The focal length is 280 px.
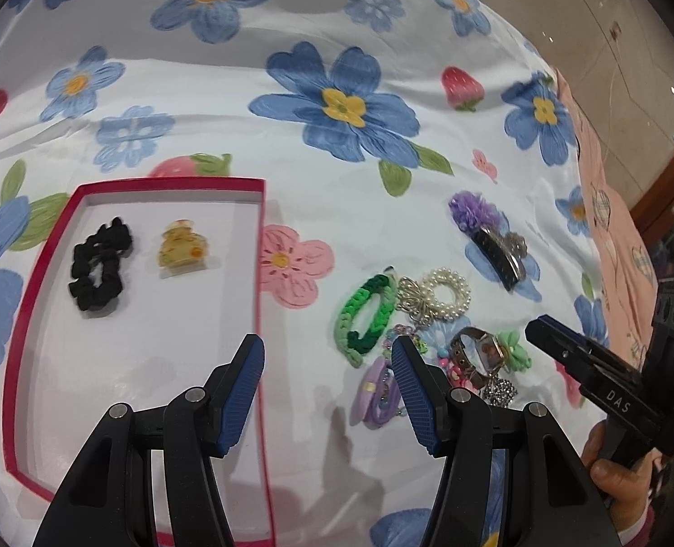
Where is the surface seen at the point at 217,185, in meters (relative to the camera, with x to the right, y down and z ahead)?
(-0.113, -0.083, 0.238)

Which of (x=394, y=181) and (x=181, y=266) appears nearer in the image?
(x=181, y=266)

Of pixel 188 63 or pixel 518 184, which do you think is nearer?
pixel 188 63

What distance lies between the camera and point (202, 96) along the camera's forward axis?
0.949ft

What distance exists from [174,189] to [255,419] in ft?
0.714

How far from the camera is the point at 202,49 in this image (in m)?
0.267

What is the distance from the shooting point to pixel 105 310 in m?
0.163

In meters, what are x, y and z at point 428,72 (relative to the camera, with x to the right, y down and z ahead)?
(0.183, -0.393, 0.420)

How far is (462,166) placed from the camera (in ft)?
1.459

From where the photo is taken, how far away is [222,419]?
67 mm

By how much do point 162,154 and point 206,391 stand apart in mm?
291

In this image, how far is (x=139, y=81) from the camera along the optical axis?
24.3 centimetres

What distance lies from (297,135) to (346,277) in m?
0.203

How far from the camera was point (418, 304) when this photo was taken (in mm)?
251

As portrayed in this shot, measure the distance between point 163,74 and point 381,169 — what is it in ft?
1.128

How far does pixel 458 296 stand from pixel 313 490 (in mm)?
224

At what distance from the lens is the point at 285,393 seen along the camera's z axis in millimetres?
177

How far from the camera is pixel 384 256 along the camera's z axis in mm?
270

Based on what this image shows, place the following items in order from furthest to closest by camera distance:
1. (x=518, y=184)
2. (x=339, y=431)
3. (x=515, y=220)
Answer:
(x=518, y=184) > (x=515, y=220) > (x=339, y=431)

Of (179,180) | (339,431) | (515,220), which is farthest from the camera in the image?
(515,220)

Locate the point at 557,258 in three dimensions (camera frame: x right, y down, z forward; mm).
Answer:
(440, -28, 425)

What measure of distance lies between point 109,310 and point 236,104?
0.986 ft

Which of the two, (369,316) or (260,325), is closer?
(260,325)
